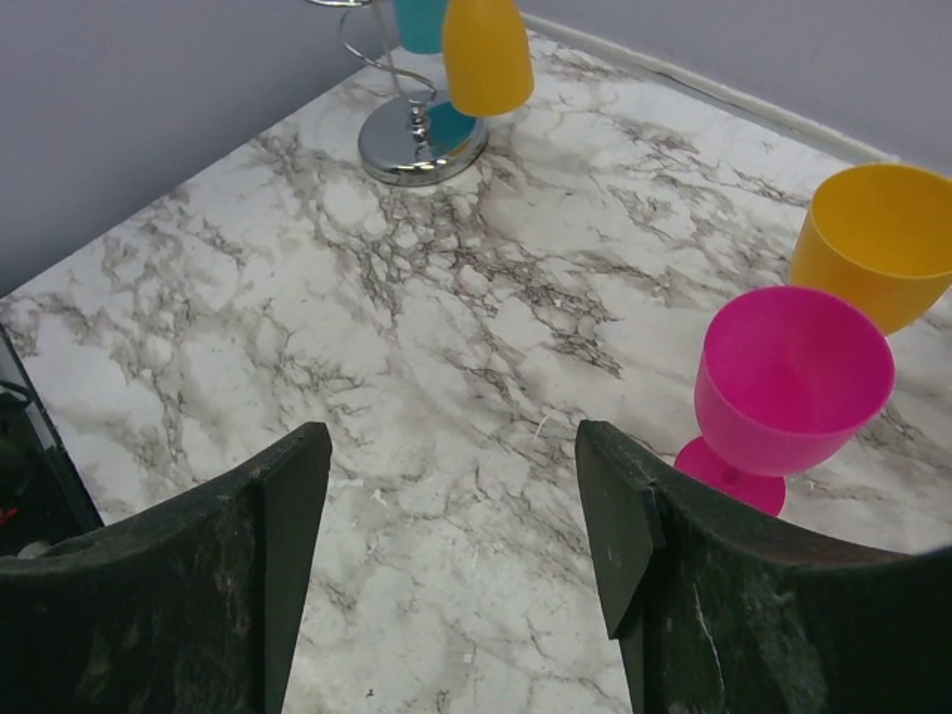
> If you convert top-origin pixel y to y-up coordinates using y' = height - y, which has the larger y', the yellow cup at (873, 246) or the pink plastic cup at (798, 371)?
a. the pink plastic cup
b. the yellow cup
b.
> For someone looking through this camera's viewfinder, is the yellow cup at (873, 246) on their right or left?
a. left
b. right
b.
